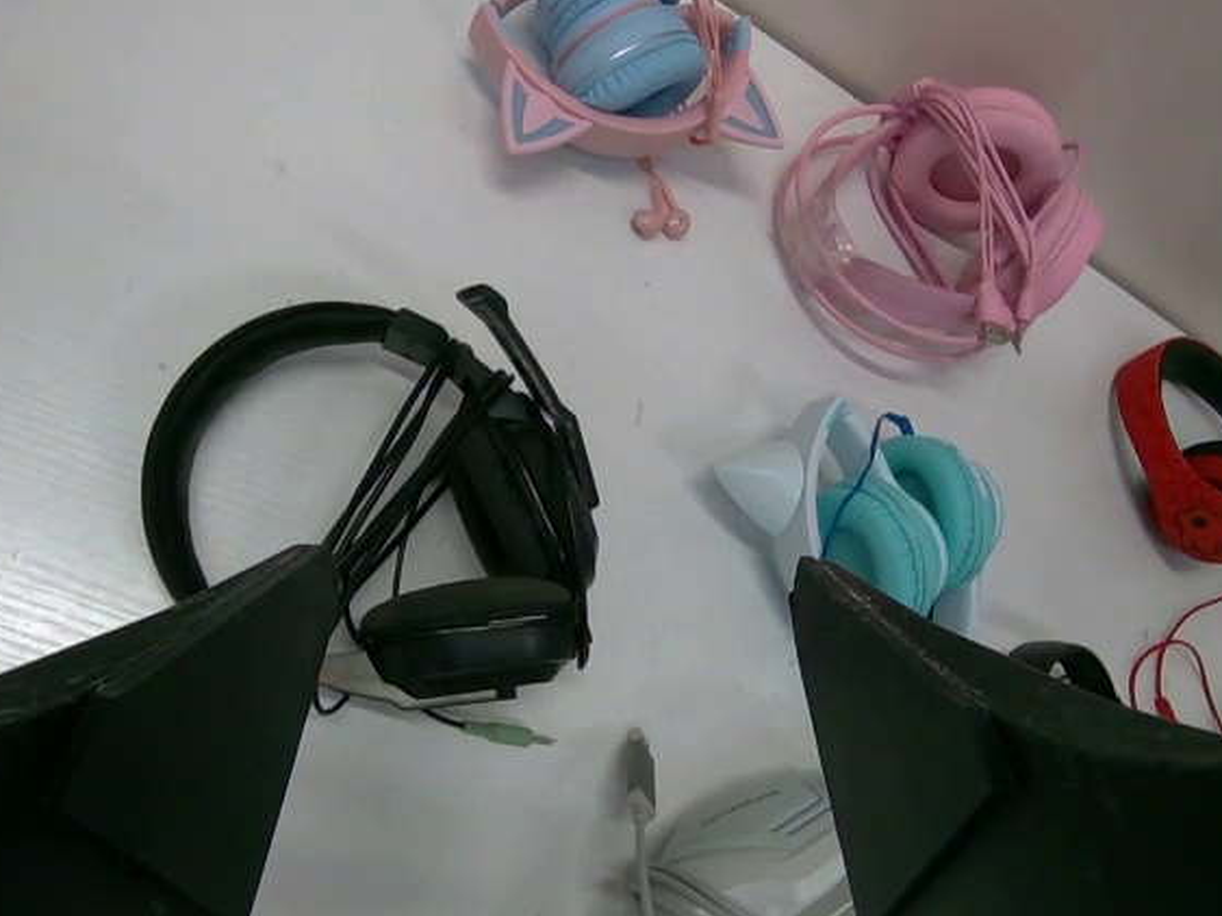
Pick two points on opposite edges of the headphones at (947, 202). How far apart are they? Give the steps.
Real size: about 18.6 cm
Edge pixels: (846, 328), (1030, 100)
Apparent size = sqrt((1030 - 846)^2 + (328 - 100)^2) = 293 px
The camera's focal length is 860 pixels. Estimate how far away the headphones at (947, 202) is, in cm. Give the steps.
Distance = focal length * real size / apparent size = 860 * 18.6 / 293 = 54.6 cm
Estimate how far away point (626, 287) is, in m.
0.481
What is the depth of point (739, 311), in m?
0.516
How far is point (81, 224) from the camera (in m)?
0.358
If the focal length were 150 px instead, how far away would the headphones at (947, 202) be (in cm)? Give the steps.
Distance = focal length * real size / apparent size = 150 * 18.6 / 293 = 9.5 cm
